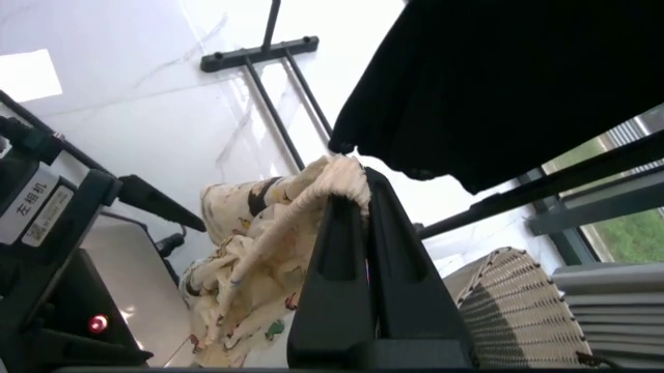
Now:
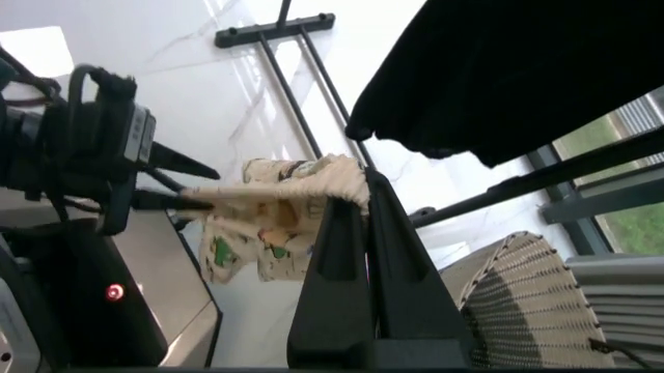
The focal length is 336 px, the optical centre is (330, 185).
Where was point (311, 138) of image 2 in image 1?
[297, 158]
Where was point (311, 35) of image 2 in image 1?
[296, 58]
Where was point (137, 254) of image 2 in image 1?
[122, 283]
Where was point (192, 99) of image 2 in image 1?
[178, 123]
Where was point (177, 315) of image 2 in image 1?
[163, 346]
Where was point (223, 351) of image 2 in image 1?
out of view
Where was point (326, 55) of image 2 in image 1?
[310, 77]
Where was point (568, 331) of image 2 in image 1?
[555, 344]
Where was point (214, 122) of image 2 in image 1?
[200, 145]
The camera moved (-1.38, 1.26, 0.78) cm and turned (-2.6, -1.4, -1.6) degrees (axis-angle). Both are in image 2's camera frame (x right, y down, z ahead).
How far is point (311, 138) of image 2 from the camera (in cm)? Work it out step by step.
In image 1: (297, 158)
Lens distortion: small
Corrected for the turn = (297, 158) rotated by (2.6, 1.4, 1.6) degrees = (306, 142)
Disparity in x = 306 − 311 = -5 px, too small to triangulate
Depth ≈ 106.8 cm
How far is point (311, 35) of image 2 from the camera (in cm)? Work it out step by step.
In image 1: (296, 58)
Lens distortion: small
Corrected for the turn = (296, 58) rotated by (2.6, 1.4, 1.6) degrees = (308, 40)
Disparity in y = 40 − 35 = 5 px, too small to triangulate
Depth ≈ 121.9 cm
